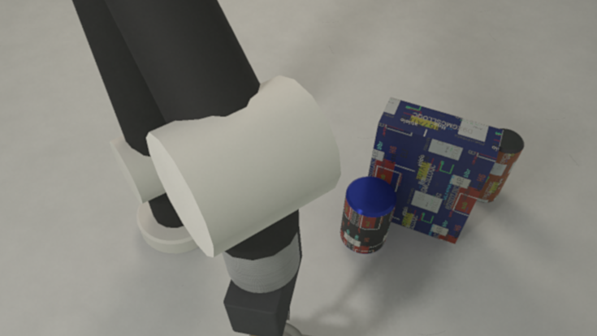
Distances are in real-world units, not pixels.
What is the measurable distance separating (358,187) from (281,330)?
0.320m

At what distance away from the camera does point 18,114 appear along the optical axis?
967 millimetres

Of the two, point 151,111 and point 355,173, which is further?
point 355,173

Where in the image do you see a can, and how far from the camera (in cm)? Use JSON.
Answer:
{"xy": [367, 214], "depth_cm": 70.0}

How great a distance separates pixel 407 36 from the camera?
115.3 centimetres

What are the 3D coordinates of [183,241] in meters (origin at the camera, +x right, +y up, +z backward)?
(-0.174, -0.111, -0.754)

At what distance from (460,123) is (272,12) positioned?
68.1cm

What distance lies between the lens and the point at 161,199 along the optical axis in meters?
0.709

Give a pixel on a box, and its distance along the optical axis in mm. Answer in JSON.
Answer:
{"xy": [433, 165], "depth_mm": 689}

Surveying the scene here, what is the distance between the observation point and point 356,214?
0.709 meters

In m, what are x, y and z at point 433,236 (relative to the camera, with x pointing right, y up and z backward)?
(0.217, -0.110, -0.802)

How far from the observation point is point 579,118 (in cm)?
98.7

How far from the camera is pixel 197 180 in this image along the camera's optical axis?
0.984 feet

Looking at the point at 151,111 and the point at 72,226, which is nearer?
the point at 151,111

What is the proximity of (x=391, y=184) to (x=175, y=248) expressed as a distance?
1.129 feet

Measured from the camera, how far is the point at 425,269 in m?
0.767

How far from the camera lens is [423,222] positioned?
2.582ft

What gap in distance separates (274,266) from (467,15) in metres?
1.023

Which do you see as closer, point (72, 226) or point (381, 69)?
point (72, 226)
